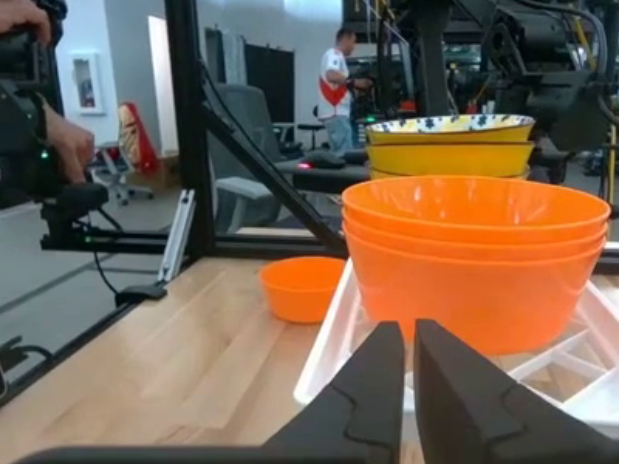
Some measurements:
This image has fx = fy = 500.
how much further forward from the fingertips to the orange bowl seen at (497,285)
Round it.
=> approx. 5 centimetres
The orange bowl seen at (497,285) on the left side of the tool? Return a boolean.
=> false
